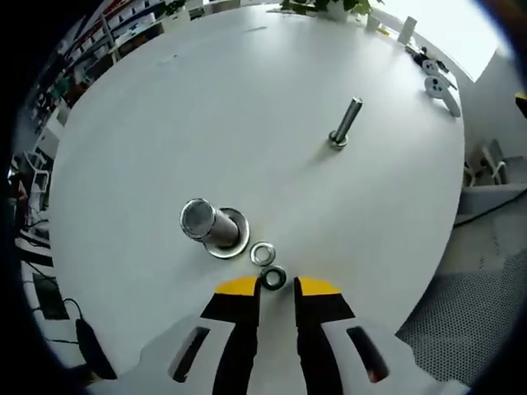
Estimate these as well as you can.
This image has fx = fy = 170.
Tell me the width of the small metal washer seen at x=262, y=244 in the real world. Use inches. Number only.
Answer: 0.8
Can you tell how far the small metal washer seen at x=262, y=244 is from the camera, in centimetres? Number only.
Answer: 13.3
